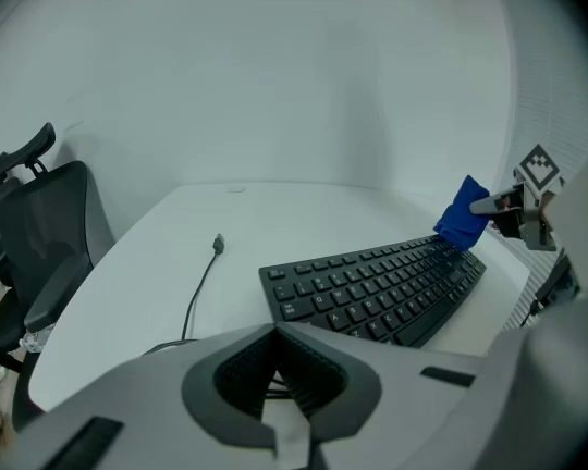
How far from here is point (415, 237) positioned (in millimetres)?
310

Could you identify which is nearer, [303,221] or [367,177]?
[303,221]

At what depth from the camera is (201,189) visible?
1.415 feet

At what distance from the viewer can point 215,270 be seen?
185 millimetres

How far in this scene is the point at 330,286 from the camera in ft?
0.497

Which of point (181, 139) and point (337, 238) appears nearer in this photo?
point (337, 238)

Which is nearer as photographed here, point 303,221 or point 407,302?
point 407,302

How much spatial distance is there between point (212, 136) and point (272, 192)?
25.3 cm

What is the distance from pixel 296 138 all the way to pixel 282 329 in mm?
525

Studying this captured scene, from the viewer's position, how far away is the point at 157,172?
1.356 ft

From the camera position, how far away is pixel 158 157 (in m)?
0.392

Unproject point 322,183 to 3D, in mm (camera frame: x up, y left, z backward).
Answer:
(181, -102, -565)

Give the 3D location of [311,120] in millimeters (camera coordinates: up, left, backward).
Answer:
(355, -61, -455)

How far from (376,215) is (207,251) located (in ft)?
1.203

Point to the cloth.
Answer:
[464,214]

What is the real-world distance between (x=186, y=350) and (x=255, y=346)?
0.117ft

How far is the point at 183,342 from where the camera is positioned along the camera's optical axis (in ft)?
0.354

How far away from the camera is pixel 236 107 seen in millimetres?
389
